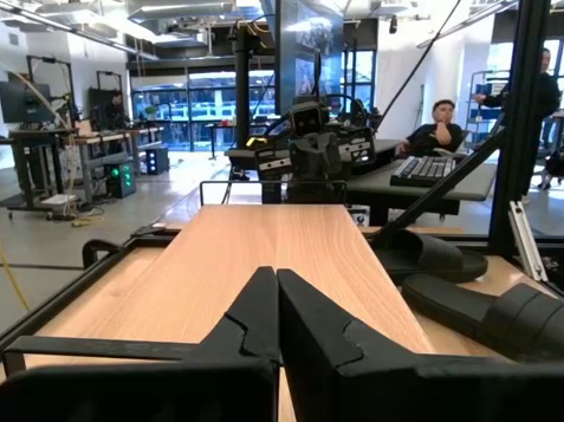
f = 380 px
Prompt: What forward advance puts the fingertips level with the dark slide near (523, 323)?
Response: Around 25.4 cm forward.

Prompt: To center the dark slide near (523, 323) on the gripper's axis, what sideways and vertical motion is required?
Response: Shift 29.8 cm right and 19.8 cm down.

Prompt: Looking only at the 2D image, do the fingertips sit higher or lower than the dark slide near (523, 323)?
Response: The fingertips are higher in the 2D image.

